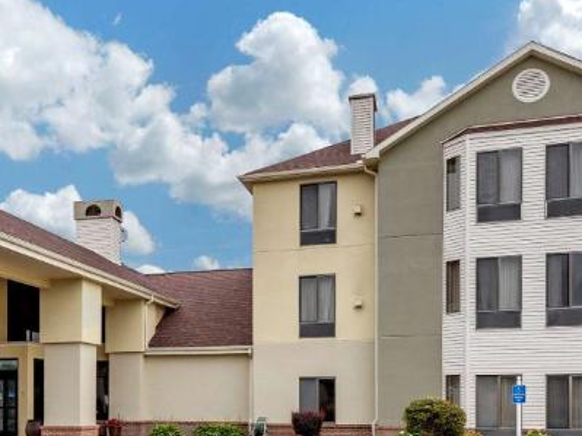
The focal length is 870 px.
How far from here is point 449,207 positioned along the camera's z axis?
90.9 ft

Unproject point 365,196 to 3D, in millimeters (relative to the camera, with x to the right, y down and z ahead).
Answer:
(2358, -691, 29301)

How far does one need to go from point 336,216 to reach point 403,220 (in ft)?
8.00

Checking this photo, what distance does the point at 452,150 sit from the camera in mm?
27671

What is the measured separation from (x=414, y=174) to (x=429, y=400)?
7915 mm

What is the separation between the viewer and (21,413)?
27.8 m

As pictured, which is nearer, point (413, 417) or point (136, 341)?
point (413, 417)

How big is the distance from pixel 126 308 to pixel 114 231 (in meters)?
6.86

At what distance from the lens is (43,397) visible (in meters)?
28.0

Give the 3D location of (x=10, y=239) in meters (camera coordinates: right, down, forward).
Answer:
(-6.79, 0.53, 20.29)

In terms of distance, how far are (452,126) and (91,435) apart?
14.5 metres

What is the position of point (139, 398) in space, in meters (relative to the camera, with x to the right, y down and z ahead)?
(-5.28, 6.30, 29.47)

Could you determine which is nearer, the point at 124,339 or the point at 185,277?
the point at 124,339

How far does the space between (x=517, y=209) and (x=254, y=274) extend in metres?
8.68

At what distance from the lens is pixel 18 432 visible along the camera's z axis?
28.0m

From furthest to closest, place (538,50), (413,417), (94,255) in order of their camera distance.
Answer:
(94,255), (538,50), (413,417)

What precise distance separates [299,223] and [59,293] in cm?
906

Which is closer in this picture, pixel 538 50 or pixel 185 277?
pixel 538 50

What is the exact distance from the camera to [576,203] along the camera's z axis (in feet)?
87.1

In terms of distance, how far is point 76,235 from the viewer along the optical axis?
36.1m

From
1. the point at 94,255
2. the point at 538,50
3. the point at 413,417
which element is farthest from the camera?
the point at 94,255

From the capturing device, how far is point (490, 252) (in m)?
27.0

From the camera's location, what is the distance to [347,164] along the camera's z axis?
2913cm
